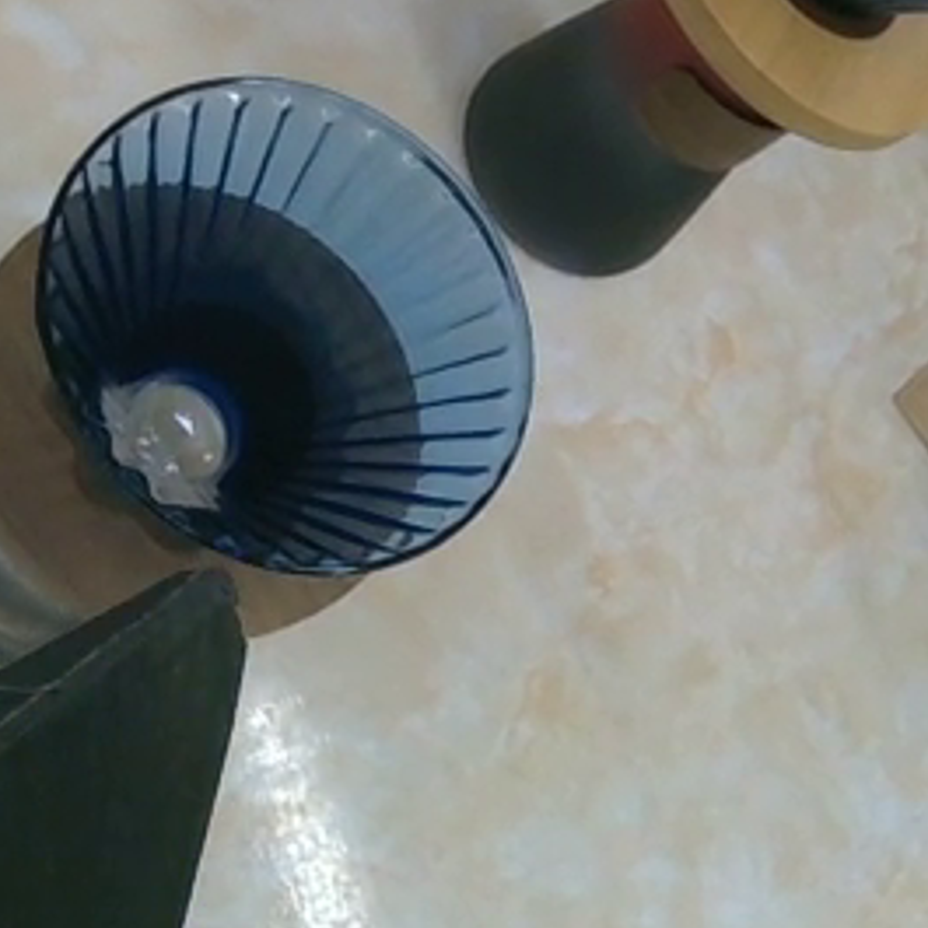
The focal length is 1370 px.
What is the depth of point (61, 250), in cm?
23.2
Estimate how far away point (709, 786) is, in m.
0.468
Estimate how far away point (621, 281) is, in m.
0.512
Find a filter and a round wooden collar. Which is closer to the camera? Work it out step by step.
Filter: pixel (285, 316), depth: about 30.2 cm
Round wooden collar: pixel (845, 89), depth: about 38.6 cm
Comparison: 30.2 < 38.6
Answer: filter
